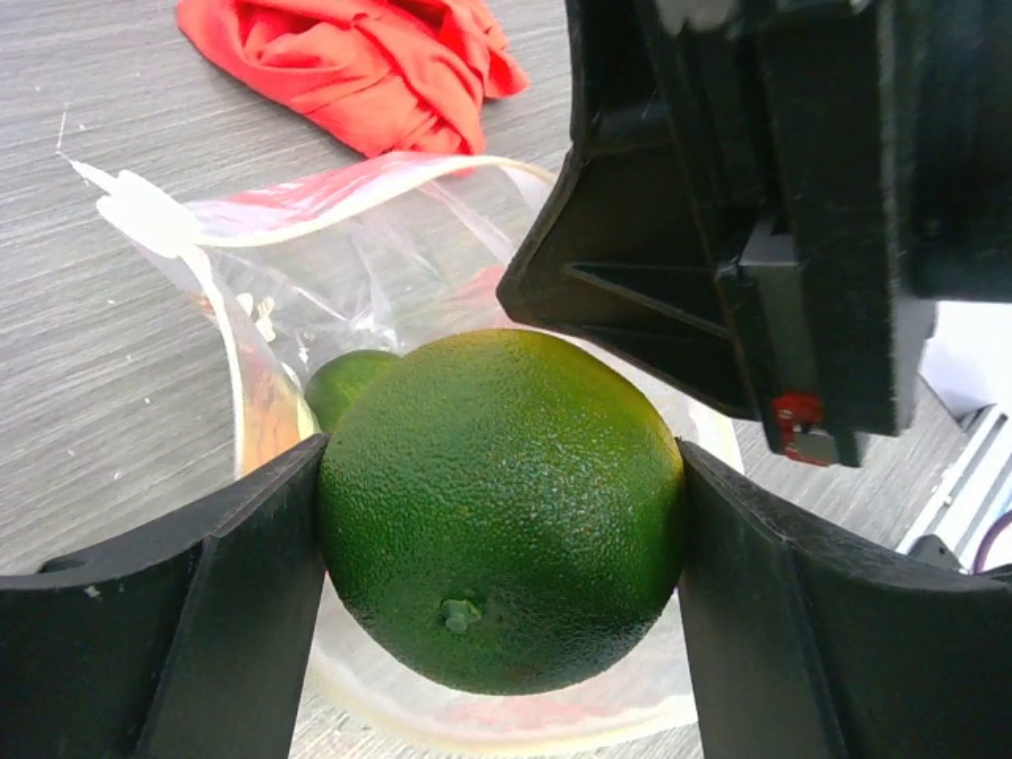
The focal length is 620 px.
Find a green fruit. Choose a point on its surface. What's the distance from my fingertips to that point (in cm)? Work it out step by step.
Where the fingertips would meet: pixel (497, 453), depth ≈ 14.9 cm
Green fruit: pixel (503, 494), depth ≈ 10.1 cm
Forward = object depth − fingertip depth = 10.1 − 14.9 = -4.8 cm
Right of the fingertips ≈ 0.2 cm
Down from the fingertips ≈ 0.1 cm
Straight-line distance = √(forward² + right² + down²) = √((-4.8)² + 0.2² + 0.1²) = 4.8 cm
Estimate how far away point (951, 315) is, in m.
0.63
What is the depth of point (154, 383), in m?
0.34
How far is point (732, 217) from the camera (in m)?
0.09
